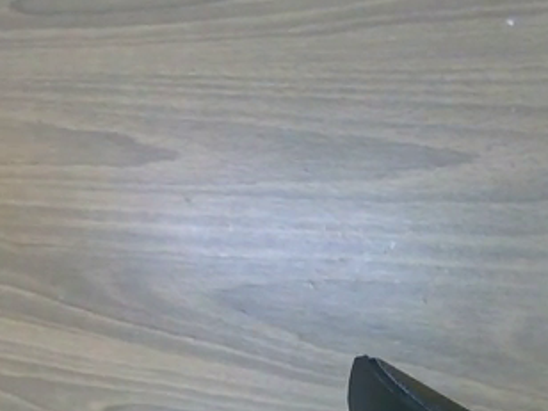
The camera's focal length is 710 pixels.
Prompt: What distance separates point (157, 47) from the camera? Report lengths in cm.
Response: 35.6cm

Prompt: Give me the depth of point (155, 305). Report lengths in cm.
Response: 33.2cm

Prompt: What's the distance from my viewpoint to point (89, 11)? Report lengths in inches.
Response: 14.9in

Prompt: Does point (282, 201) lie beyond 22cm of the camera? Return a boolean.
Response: True

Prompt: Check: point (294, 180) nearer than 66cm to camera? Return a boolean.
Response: True

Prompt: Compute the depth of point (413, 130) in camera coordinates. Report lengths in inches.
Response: 11.8in

